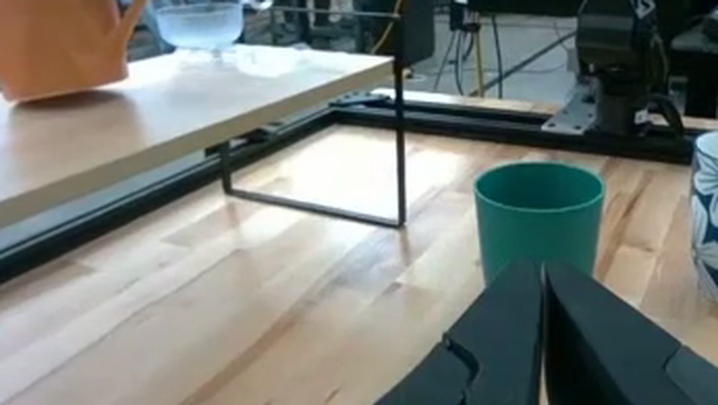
Measured from the camera, the spot at <687, 169> is 695 mm away.
The z-distance from the camera to the spot at <519, 214> is 380 mm.
Comparing how far the spot at <546, 104> and the spot at <108, 239> are from the camera, the farther is the spot at <546, 104>.
In camera coordinates, the spot at <46, 300> has a depth of 522 mm.
The spot at <490, 223> appears at a camera distance of 397 mm.
